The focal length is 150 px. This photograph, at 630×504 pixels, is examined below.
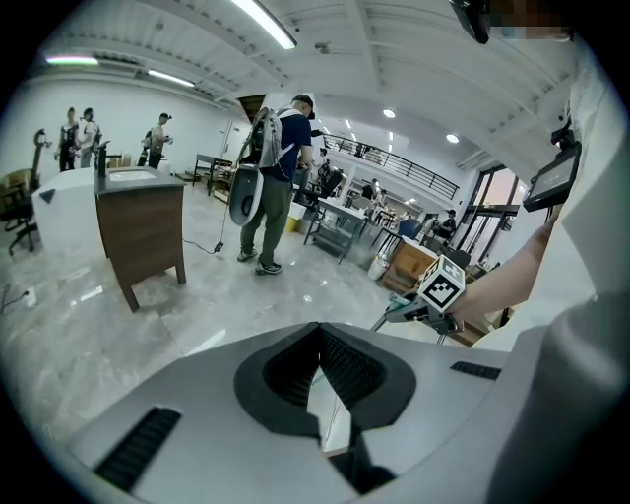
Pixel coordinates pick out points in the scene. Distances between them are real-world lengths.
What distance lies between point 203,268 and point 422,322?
8.526ft

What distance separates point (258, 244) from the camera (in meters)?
1.860

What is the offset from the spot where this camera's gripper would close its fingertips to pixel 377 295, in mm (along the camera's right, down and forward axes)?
(787, 541, 1725)

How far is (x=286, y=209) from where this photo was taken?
4.080 ft

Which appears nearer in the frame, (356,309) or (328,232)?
(356,309)

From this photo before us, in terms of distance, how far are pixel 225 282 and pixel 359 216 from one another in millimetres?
1884

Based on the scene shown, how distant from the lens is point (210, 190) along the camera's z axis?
2.896 metres

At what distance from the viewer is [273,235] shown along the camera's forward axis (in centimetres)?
129.8

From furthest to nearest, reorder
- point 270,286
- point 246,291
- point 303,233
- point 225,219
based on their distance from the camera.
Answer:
1. point 303,233
2. point 225,219
3. point 270,286
4. point 246,291

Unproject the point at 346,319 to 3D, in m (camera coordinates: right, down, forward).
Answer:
(0.276, 0.635, 1.286)

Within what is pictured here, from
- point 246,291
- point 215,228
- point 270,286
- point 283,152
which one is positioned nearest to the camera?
point 283,152

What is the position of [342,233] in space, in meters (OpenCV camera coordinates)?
(0.410, -0.280, 2.404)

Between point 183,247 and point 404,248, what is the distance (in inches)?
103.13

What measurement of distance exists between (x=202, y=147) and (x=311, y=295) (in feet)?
19.230

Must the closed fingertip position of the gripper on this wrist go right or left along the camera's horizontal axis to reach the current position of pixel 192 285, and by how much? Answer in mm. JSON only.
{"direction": "left", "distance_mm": 968}

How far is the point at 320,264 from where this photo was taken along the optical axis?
2.030 meters

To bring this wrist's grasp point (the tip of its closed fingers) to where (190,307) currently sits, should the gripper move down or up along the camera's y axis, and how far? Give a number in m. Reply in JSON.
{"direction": "down", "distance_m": 0.331}

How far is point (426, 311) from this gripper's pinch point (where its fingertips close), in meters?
0.272

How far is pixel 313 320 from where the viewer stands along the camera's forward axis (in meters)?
1.144

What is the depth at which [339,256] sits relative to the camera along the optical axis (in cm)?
250.7

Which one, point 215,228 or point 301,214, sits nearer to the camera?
point 215,228

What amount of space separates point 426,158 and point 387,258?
5.977 metres

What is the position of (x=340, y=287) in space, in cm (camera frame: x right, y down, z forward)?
(26.9, 43.6, 169.8)

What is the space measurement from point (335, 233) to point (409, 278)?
1442 millimetres

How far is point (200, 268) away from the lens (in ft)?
3.676

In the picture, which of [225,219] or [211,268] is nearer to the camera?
[211,268]

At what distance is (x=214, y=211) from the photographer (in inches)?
89.20
